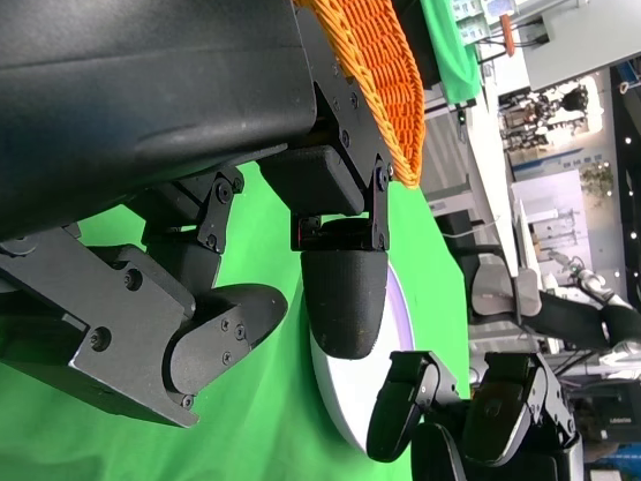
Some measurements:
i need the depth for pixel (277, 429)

30.4 cm

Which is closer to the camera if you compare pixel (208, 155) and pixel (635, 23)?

pixel (208, 155)

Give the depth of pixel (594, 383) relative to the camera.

260.1 cm

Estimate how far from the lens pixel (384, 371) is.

46.9 cm

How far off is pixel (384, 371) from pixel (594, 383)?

273.0 cm

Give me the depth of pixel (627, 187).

455.8 cm

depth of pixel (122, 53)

6.5 cm

